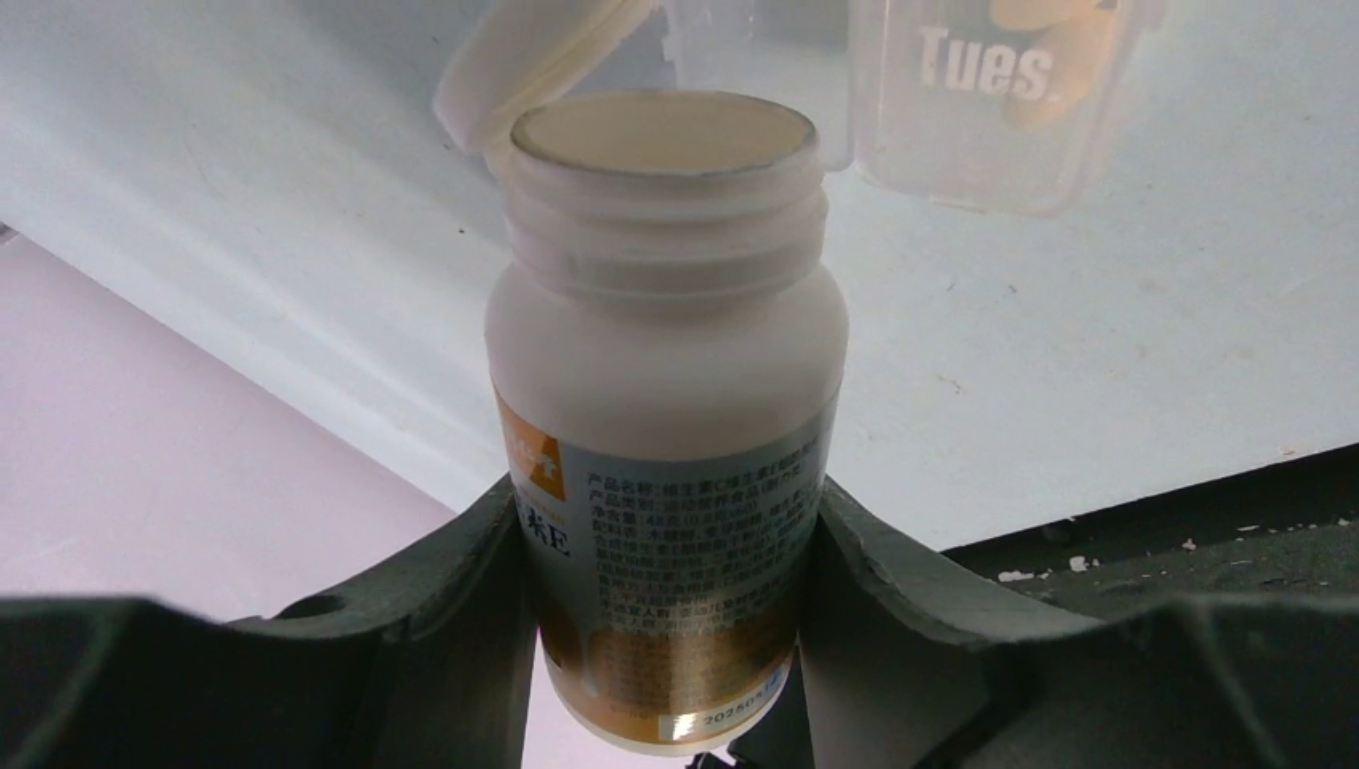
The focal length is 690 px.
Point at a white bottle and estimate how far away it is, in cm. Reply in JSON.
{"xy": [667, 329], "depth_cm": 8.1}
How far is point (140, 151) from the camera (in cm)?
29.3
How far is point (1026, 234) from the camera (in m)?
0.12
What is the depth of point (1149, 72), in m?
0.09
